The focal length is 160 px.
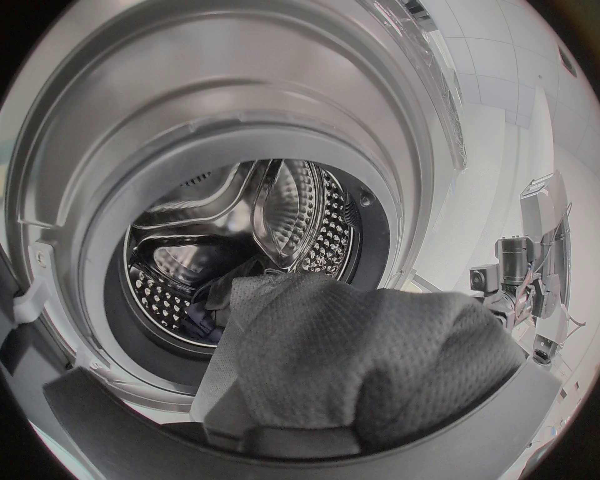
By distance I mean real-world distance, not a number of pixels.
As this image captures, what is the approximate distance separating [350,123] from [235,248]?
0.358 m

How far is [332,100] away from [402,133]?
74mm

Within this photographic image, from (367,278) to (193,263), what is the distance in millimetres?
387

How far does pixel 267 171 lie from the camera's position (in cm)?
34.4

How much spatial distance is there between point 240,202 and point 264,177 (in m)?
0.079

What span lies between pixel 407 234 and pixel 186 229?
0.406 metres

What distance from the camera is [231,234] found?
35.8 centimetres

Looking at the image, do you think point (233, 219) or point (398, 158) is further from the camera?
point (233, 219)

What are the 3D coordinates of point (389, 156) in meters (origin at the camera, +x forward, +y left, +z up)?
(0.110, -0.071, 0.066)

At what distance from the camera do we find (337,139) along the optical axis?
78mm

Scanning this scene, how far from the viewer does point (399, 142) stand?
107mm

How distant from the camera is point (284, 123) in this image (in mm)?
62

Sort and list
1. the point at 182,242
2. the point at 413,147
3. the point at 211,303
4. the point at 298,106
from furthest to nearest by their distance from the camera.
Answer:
1. the point at 182,242
2. the point at 211,303
3. the point at 413,147
4. the point at 298,106

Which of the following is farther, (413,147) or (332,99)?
(413,147)

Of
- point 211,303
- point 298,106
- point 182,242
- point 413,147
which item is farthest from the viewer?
point 182,242

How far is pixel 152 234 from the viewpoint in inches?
10.90

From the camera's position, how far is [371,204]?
0.138 m

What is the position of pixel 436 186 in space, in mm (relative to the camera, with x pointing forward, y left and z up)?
(163, -175, 69)

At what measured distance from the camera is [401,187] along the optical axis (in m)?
0.134

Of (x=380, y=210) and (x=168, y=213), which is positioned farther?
(x=168, y=213)

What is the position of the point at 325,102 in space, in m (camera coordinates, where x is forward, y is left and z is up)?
(0.070, -0.014, 0.073)

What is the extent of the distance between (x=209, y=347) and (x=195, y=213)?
256 mm

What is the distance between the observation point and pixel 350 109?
3.05 inches
